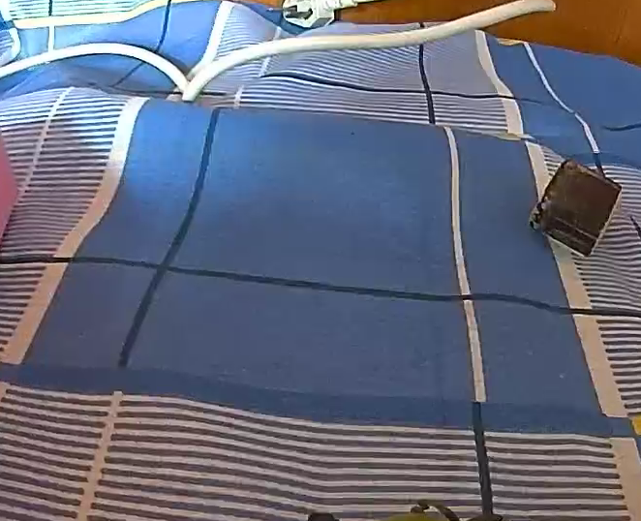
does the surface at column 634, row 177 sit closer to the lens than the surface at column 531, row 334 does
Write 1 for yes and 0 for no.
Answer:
0
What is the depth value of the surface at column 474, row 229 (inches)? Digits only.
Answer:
8.1
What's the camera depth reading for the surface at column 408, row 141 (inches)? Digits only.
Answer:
9.6
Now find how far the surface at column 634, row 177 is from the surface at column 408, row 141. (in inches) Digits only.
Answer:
4.3
